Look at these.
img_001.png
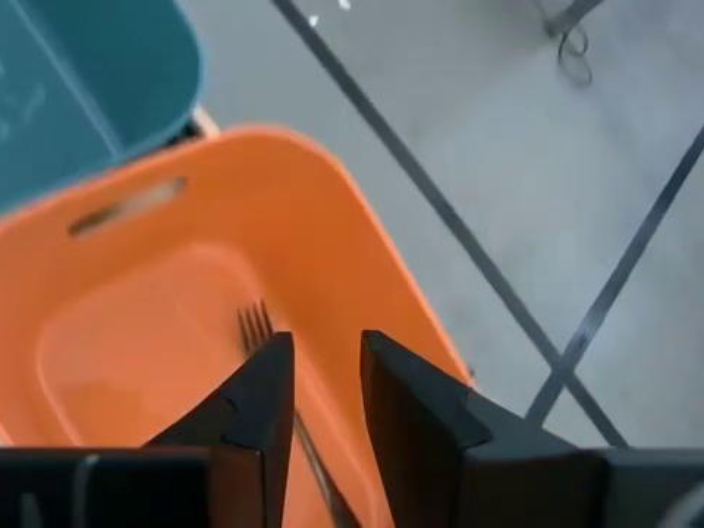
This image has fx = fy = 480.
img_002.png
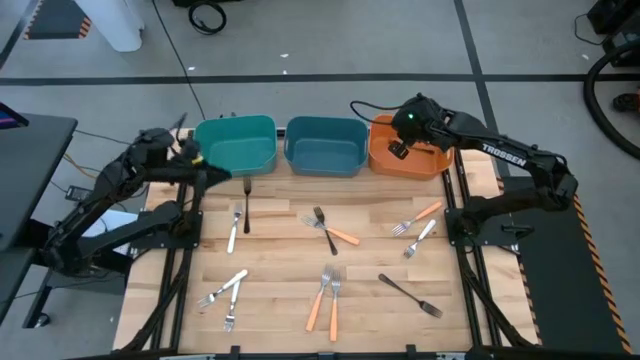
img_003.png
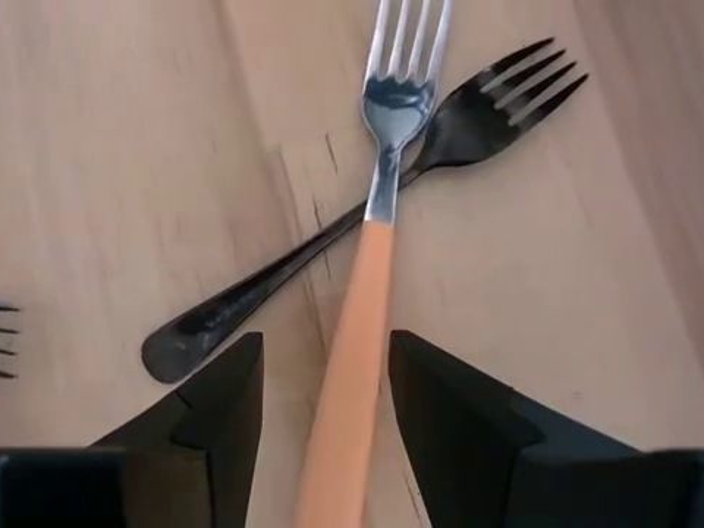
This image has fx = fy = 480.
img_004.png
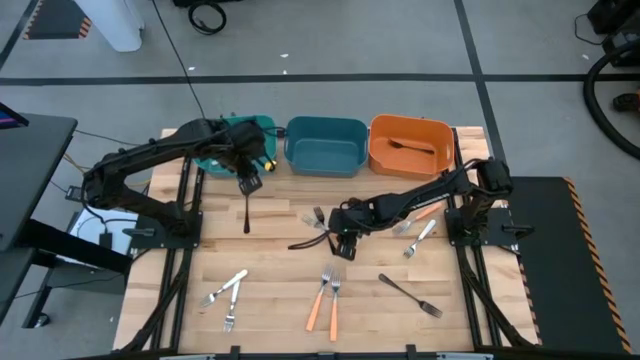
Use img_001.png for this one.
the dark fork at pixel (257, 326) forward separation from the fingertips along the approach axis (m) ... 0.185
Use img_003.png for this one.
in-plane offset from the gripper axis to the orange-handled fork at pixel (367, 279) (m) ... 0.014 to the right / 0.001 up
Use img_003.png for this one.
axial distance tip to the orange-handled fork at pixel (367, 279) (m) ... 0.039
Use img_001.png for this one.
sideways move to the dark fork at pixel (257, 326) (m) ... 0.030 to the left
